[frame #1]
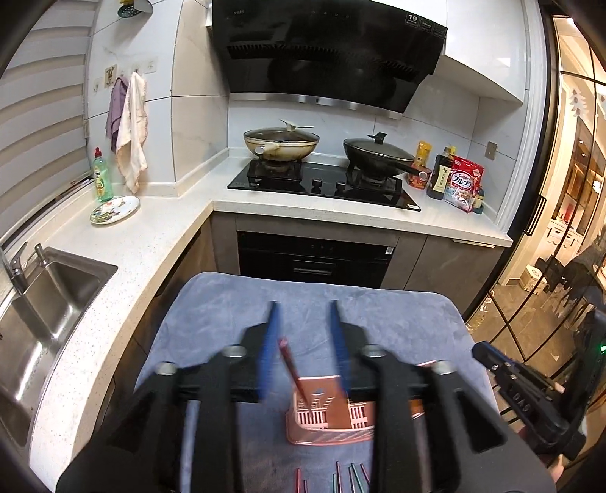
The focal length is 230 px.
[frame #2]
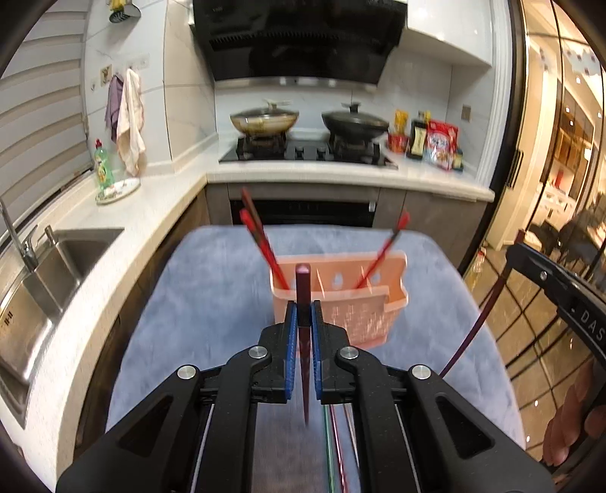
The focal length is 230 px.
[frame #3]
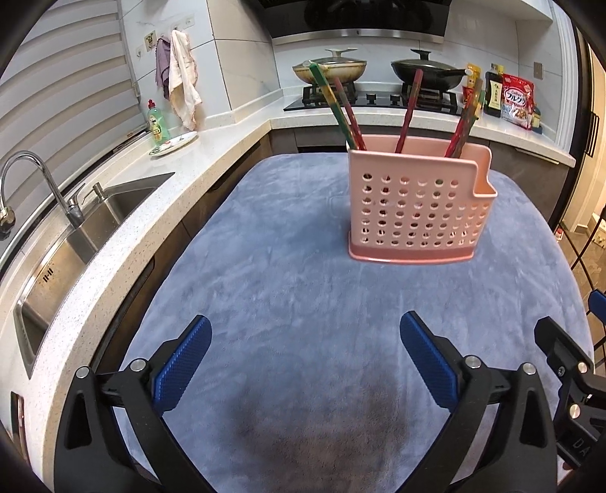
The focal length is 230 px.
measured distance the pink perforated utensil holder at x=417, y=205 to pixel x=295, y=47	119.2 centimeters
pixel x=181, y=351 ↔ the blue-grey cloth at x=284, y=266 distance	22.6 centimeters
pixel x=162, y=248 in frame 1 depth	48.3 centimeters
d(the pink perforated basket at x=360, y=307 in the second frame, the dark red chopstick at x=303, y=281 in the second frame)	18.7 centimeters
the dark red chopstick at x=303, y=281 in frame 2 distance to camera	11.0 centimeters
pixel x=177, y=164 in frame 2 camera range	76.0 centimeters
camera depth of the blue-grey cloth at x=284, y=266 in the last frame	30.0 centimeters
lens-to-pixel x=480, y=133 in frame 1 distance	93.0 centimeters
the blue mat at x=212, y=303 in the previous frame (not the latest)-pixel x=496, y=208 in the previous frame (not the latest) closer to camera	The blue mat at x=212, y=303 in the previous frame (not the latest)
